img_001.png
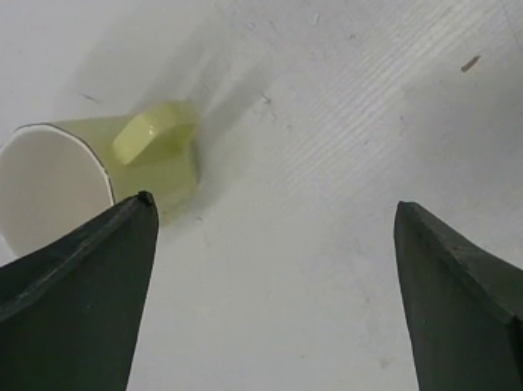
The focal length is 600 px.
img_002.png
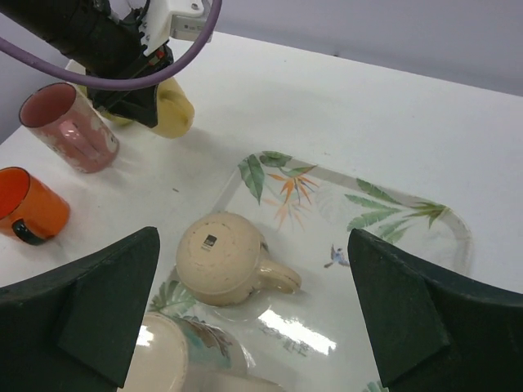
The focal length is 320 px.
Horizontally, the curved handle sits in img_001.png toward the left.
